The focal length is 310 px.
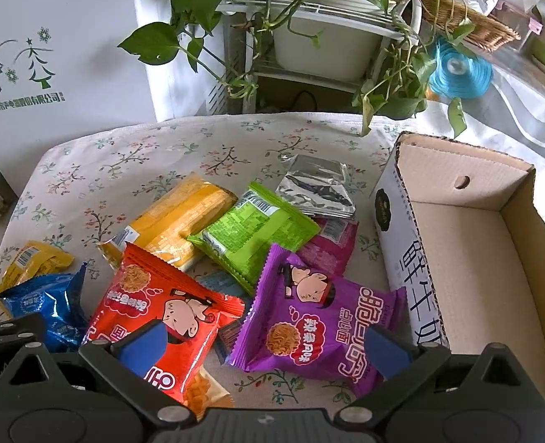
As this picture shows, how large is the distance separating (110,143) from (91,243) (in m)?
0.165

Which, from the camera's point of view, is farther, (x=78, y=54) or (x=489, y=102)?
(x=489, y=102)

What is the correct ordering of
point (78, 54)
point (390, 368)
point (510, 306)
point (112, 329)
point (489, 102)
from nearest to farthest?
point (390, 368) < point (112, 329) < point (510, 306) < point (78, 54) < point (489, 102)

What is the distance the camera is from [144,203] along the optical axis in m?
0.287

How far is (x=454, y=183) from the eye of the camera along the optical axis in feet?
0.867

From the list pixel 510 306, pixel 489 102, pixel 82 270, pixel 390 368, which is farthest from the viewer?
pixel 489 102

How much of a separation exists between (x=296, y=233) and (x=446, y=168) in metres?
0.154

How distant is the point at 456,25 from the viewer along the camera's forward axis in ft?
0.964

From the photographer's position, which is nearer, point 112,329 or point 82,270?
point 112,329

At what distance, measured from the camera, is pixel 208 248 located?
0.719 ft

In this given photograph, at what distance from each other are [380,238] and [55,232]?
31.6cm

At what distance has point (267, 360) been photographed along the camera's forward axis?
173 mm

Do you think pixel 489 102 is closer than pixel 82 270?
No

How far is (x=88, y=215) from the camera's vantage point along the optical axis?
0.275 m

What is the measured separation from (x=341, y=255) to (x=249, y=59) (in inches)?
17.41

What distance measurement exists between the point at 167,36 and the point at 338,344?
0.287 meters

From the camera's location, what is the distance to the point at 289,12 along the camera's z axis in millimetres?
259

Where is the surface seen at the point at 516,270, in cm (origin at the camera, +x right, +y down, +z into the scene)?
(26.4, 4.5, 25.3)

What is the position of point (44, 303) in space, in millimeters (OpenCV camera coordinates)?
(-156, 52, 163)

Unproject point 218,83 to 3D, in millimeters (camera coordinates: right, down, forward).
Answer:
(-100, -267, 547)

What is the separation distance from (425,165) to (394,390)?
0.233m

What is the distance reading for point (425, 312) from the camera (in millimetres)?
175

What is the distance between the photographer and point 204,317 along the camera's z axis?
0.572ft
